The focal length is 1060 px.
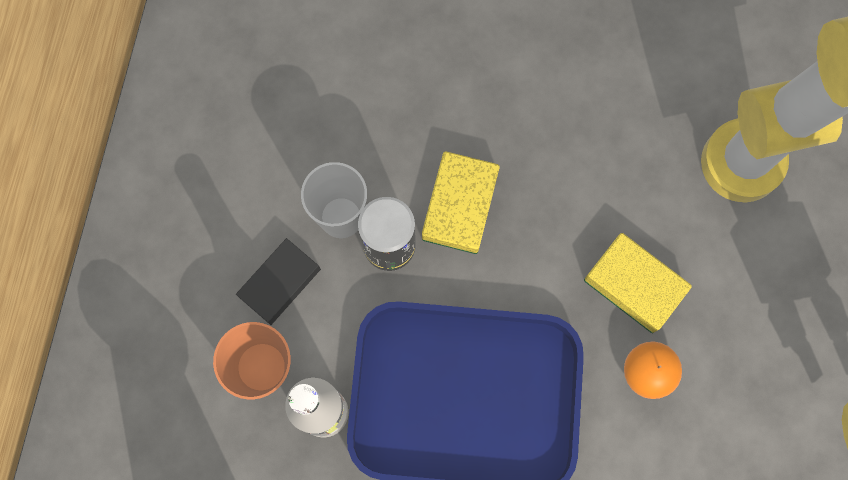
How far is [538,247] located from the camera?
4.416 feet

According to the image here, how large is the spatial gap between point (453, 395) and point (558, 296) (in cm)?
18.1

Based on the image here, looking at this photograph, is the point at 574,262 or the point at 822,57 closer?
the point at 822,57

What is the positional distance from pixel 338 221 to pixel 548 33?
376mm

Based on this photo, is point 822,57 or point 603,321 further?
point 603,321

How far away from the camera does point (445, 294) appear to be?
133.3 cm

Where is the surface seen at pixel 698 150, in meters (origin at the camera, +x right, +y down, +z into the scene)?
(0.355, -0.116, 1.374)

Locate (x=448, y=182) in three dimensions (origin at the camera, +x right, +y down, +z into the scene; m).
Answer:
(0.031, -0.072, 1.331)

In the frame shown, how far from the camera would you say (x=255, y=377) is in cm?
130.6

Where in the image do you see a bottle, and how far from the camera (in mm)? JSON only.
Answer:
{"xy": [316, 407], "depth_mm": 1082}

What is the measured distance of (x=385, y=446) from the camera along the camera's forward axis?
4.228 feet

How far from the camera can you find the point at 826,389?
1.307 m

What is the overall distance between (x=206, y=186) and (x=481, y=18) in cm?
42.5

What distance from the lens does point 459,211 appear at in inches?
52.07

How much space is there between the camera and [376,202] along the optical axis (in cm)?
123.3

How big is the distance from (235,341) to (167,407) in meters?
0.126

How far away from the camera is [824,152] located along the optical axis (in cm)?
137.4

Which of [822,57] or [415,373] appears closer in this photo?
[822,57]
